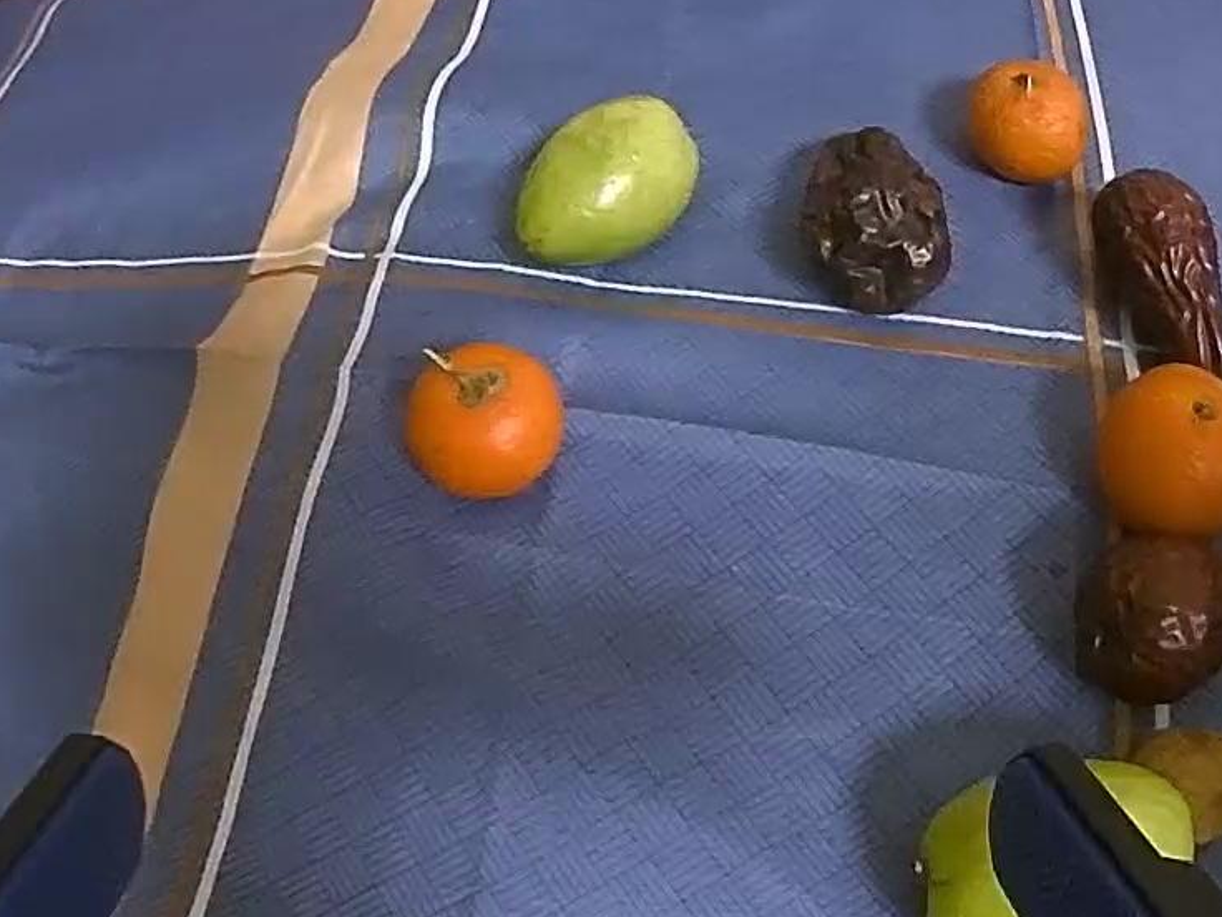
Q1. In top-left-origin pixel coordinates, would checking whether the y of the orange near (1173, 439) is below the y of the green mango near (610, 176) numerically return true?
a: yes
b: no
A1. b: no

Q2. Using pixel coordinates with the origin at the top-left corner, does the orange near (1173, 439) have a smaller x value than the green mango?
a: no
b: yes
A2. a: no

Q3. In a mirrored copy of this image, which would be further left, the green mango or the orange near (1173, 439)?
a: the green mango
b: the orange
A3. b: the orange

